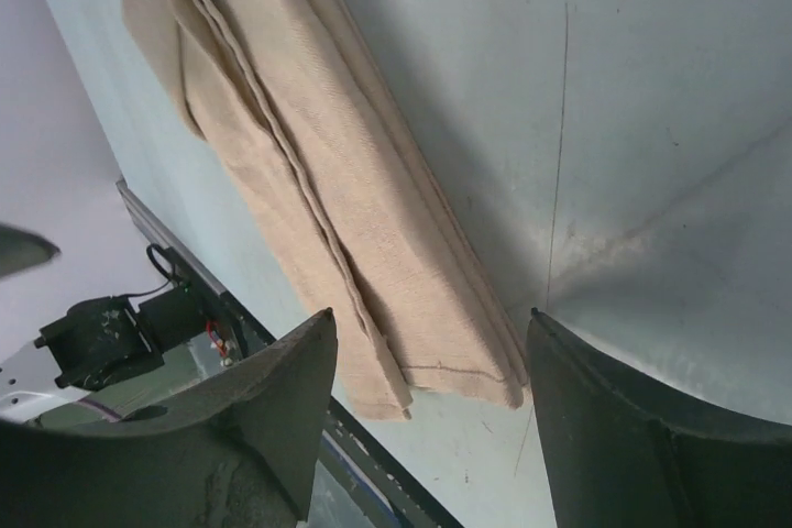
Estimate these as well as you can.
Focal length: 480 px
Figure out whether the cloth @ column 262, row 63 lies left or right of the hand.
left

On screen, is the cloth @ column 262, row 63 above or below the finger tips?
above

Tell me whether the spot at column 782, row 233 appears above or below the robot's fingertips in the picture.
above

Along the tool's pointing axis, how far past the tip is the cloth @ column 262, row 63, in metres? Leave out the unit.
0.114

